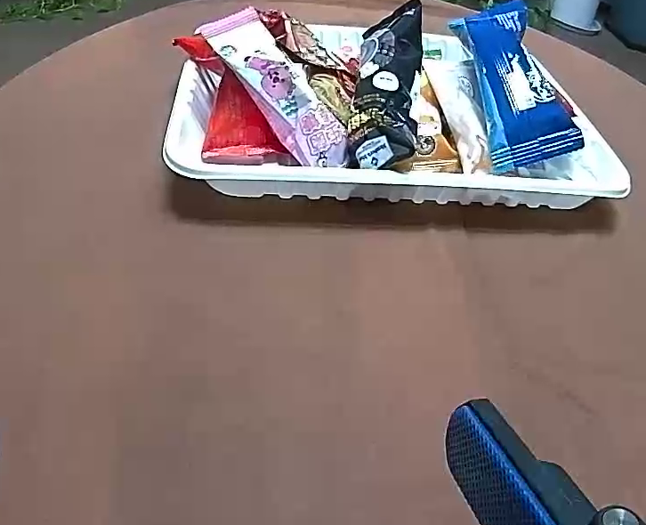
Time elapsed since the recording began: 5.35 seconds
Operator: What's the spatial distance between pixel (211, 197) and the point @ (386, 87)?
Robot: Roughly 12 cm
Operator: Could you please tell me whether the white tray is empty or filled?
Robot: Filled with packets
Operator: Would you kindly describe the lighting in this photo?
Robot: The scene is brightly lit, with a shadow falling beneath the tray.
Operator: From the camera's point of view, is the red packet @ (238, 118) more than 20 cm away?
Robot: Yes
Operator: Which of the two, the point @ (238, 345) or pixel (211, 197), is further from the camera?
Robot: Pixel (211, 197)
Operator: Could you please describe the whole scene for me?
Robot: A white plastic tray holding several colourful packets sits on a brown surface with a curved edge. Part of a black and blue gripper finger is visible at the lower right. Some greenery can be seen in the background.
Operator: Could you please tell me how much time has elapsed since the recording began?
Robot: 5.35 seconds
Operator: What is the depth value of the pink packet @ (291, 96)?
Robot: Roughly 31 cm
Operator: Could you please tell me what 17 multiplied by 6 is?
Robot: 102
